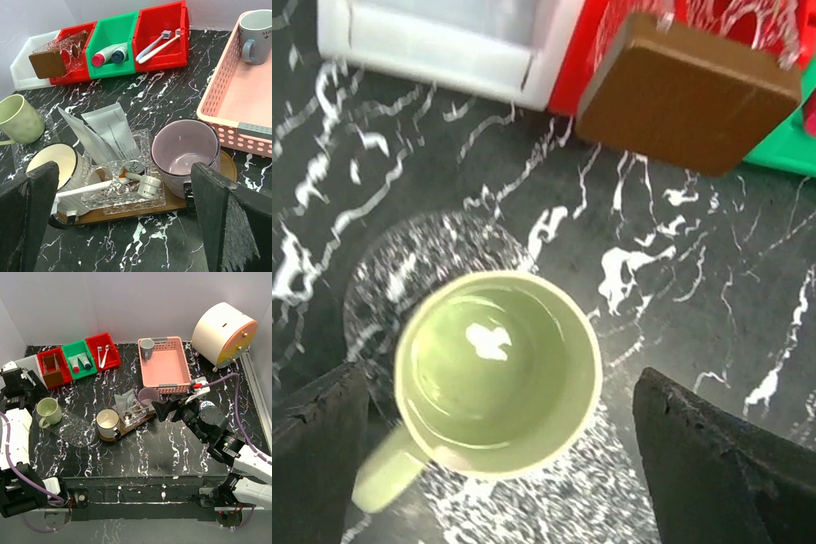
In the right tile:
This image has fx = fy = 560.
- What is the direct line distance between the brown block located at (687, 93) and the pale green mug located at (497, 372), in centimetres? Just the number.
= 15.1
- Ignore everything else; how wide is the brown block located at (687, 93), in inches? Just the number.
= 3.2
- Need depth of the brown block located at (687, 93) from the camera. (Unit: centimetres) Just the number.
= 22.3
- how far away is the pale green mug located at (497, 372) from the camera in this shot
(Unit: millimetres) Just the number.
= 276
